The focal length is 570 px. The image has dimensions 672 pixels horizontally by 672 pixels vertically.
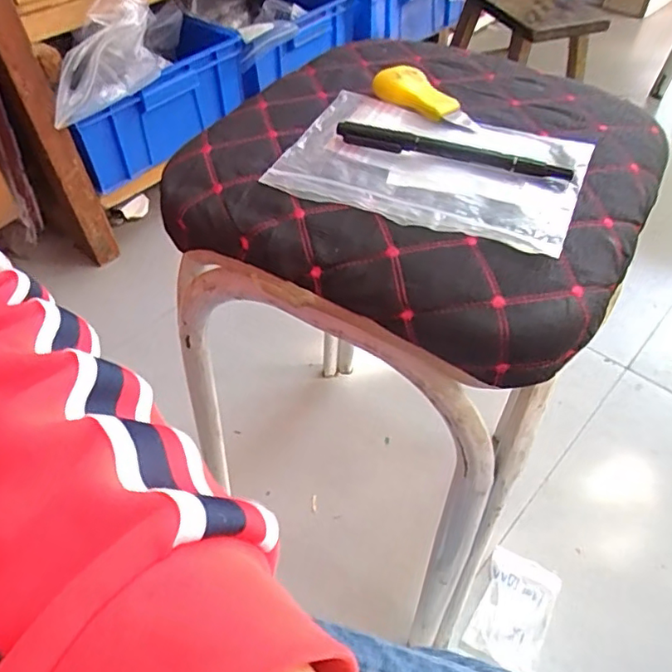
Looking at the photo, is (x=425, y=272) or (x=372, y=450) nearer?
(x=425, y=272)

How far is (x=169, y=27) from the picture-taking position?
3.269 feet

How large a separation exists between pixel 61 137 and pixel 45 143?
24mm

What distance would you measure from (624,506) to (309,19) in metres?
0.976

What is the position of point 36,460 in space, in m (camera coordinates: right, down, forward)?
(-0.093, 0.039, 0.178)

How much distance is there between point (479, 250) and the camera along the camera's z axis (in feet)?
0.941

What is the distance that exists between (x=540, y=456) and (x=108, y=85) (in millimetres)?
768

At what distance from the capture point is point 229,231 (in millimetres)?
324

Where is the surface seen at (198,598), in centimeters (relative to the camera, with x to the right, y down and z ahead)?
(-3.5, 6.7, 14.6)

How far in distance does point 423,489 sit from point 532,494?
133 millimetres

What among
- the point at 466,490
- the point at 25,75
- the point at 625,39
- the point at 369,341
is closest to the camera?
the point at 369,341

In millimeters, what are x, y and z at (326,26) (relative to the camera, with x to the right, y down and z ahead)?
(-18, -593, 1097)

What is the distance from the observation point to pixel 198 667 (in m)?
0.131

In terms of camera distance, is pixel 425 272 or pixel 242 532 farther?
pixel 425 272

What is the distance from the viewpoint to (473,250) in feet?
0.941

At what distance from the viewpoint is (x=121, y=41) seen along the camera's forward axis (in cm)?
81.6

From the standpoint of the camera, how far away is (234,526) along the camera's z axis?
16.7cm

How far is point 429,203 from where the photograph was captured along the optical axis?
1.003 ft

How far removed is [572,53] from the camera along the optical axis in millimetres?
1091

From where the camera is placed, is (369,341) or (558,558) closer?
(369,341)

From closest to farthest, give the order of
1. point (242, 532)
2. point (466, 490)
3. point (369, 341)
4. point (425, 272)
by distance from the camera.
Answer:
point (242, 532) < point (425, 272) < point (369, 341) < point (466, 490)

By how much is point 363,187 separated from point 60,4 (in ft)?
2.299

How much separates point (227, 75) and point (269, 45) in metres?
0.091
